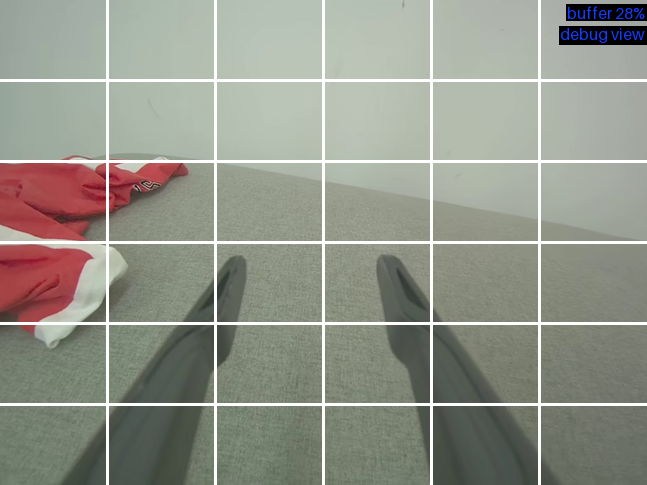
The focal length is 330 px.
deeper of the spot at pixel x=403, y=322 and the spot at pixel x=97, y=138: The spot at pixel x=97, y=138
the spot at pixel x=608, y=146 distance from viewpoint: 24 inches
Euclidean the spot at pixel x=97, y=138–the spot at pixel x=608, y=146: 38 inches
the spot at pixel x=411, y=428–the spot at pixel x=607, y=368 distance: 7 inches
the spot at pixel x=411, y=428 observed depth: 7 inches
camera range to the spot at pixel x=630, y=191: 26 inches
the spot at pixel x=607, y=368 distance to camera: 10 inches
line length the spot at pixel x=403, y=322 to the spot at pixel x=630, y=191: 33 inches
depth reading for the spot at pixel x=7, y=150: 25 inches
